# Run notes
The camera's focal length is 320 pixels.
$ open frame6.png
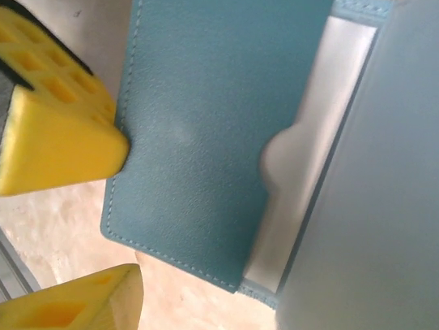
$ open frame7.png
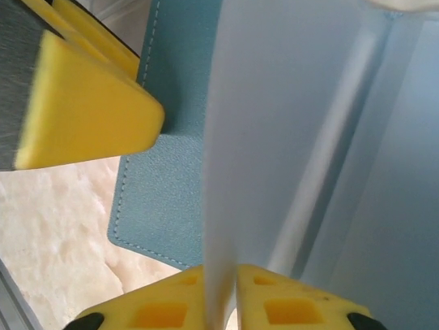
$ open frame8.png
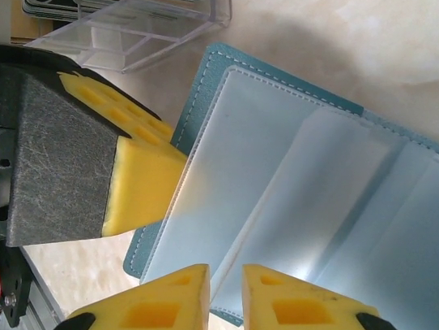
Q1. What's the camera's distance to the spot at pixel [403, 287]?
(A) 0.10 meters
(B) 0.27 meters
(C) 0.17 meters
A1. A

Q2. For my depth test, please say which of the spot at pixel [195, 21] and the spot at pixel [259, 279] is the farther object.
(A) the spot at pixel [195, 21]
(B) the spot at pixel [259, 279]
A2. A

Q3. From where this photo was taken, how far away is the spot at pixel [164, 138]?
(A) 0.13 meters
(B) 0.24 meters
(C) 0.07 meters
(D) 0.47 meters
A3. A

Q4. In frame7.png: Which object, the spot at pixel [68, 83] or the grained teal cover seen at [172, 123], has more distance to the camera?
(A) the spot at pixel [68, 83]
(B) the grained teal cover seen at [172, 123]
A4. B

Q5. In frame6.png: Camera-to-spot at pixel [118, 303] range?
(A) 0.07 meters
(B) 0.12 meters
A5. A

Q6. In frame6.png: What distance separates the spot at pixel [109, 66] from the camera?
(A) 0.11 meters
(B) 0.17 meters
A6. B

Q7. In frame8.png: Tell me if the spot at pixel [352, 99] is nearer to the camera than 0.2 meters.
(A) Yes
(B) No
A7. A

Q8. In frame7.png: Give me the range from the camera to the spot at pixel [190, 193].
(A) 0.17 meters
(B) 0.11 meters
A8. B

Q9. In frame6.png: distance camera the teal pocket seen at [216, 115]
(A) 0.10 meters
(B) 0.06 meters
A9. A

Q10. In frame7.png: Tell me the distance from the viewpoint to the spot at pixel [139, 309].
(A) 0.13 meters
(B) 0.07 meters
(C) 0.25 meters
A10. B

